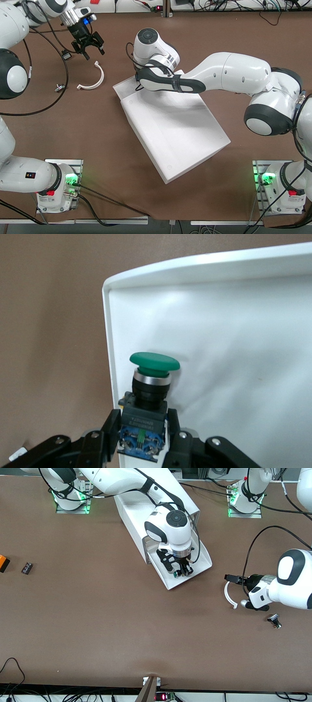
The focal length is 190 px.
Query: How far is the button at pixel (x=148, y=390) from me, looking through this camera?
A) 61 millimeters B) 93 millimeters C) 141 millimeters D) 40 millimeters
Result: C
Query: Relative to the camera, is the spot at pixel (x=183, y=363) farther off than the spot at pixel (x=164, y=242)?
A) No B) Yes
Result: A
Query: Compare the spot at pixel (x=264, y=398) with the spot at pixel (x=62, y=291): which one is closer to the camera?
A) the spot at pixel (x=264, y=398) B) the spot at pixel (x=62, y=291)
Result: A
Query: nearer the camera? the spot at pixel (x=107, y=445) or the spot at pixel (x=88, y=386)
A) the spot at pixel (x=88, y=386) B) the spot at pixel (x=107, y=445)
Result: B
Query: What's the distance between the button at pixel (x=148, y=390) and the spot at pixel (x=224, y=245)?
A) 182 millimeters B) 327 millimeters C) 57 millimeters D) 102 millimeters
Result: A
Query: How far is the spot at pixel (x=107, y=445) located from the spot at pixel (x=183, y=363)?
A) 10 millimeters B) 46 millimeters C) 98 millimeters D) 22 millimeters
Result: C
